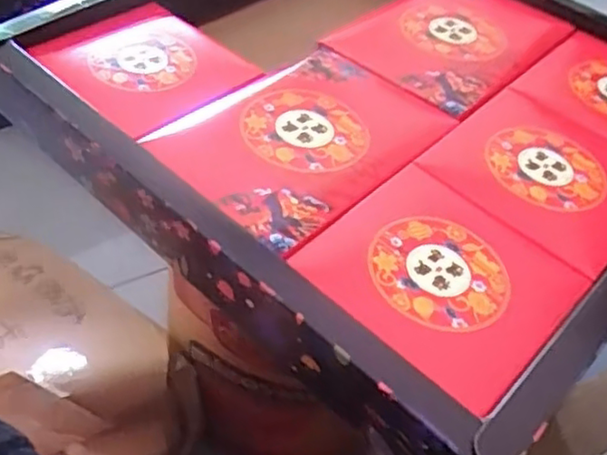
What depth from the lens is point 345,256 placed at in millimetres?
407

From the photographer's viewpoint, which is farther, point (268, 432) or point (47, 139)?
point (268, 432)

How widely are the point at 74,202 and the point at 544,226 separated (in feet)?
3.148

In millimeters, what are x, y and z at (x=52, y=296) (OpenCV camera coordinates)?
(-273, 76, 679)

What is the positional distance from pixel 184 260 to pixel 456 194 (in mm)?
181

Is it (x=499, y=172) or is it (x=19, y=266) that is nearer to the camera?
(x=499, y=172)

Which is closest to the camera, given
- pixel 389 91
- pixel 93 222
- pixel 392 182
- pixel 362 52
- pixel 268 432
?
pixel 392 182

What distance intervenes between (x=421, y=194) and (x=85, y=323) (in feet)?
1.315

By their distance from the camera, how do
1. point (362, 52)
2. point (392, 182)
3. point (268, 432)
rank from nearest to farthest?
1. point (392, 182)
2. point (362, 52)
3. point (268, 432)

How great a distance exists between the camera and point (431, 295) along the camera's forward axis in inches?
14.45

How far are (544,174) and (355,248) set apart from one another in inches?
5.62

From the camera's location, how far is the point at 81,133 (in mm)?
400

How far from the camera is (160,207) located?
1.250 feet

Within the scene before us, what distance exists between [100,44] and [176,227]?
0.634 ft

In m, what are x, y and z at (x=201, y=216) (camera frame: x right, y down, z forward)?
(-0.057, -0.006, 0.357)

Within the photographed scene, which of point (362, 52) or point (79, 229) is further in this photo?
point (79, 229)

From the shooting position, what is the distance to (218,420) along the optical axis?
64.9cm

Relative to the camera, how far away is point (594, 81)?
1.790ft

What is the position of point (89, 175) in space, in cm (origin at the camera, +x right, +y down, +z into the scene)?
(-14.4, -3.5, 42.3)

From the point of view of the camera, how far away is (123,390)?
59.4 centimetres

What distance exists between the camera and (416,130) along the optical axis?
47.3 centimetres

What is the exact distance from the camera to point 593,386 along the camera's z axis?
92.3 cm

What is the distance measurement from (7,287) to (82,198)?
1.761 ft
